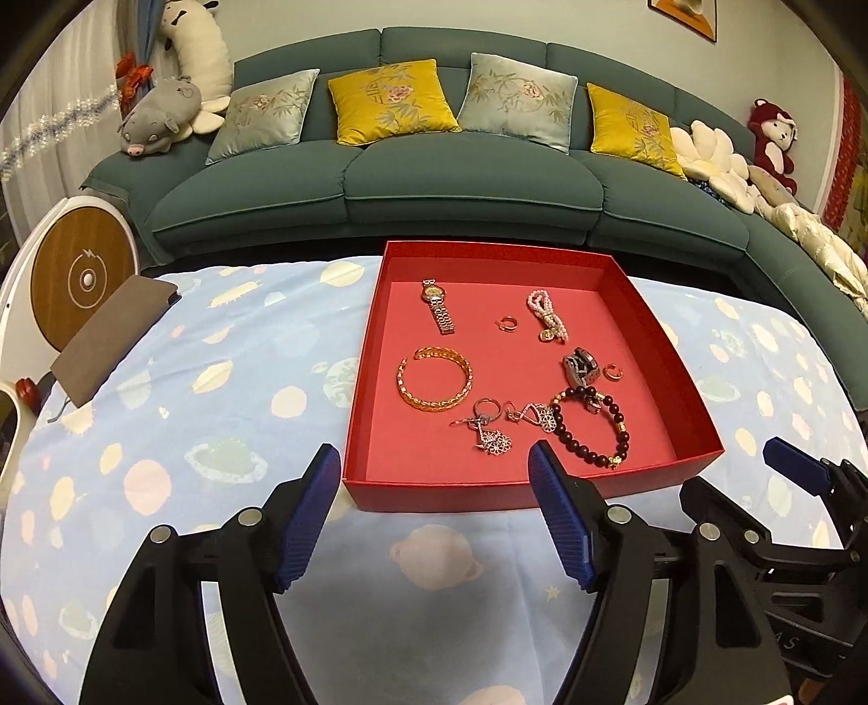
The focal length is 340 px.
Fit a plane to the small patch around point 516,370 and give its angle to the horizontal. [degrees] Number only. 1
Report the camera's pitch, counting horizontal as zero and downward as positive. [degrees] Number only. 47
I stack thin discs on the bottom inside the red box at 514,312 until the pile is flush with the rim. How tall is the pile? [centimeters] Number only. 4.7
